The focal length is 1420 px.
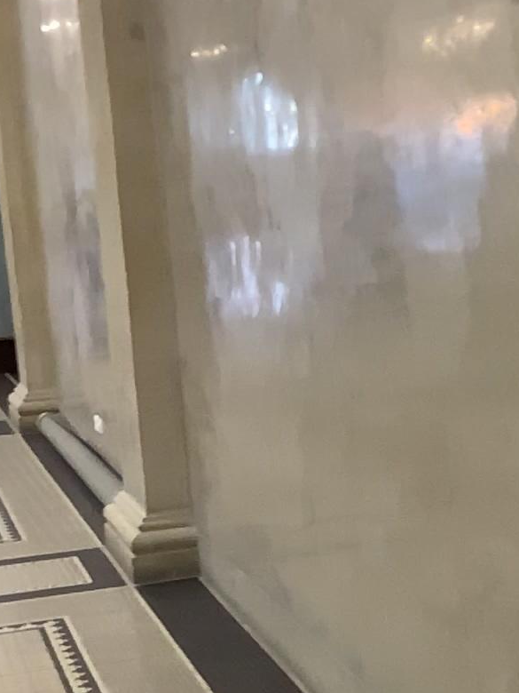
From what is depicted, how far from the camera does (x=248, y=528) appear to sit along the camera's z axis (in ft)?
16.2

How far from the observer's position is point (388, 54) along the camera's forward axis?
324 centimetres

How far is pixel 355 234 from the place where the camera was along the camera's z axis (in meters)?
3.57

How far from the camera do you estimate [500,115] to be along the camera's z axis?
271cm

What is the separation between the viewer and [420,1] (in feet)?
9.90

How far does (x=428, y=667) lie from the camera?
3.30 m

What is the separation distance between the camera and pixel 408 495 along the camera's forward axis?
3.34 metres

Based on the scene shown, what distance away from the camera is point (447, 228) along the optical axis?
2992mm

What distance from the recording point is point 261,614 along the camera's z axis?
485cm
